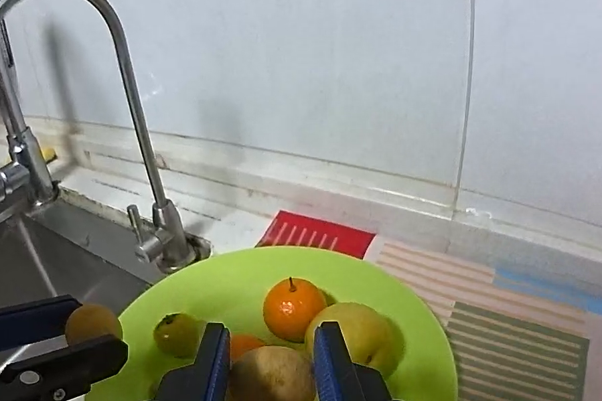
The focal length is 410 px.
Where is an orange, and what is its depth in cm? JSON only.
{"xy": [292, 301], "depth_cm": 24.5}
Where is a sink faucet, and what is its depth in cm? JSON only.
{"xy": [166, 247], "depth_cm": 34.7}
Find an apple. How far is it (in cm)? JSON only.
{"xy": [371, 341], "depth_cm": 20.6}
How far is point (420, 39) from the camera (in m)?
0.243
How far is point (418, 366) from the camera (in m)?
0.219
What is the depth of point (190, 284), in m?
0.295
